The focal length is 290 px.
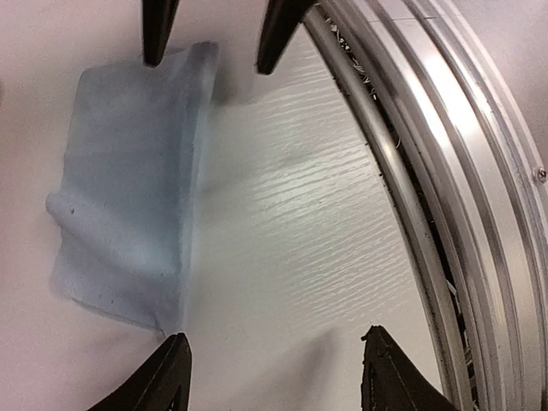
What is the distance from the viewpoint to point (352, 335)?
0.12 meters

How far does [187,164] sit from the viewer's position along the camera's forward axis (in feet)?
0.42

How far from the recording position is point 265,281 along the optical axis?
122 mm

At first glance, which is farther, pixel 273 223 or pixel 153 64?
pixel 273 223

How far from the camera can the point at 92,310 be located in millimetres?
113

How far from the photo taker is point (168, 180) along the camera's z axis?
0.13 m

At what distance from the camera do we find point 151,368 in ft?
0.22

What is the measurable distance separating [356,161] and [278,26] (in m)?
0.07

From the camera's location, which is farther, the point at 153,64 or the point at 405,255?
the point at 405,255

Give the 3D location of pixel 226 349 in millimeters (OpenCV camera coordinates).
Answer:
(-17, 65, 116)

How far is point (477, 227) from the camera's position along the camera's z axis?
0.404 feet

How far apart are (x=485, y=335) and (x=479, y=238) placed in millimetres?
57

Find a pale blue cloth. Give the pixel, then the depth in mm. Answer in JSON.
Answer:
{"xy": [129, 197], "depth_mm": 124}

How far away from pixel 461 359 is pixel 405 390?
4.42 inches

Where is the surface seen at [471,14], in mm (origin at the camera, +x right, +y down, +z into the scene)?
(153, -138, 149)

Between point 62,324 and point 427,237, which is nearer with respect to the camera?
point 62,324

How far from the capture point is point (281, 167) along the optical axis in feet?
0.43
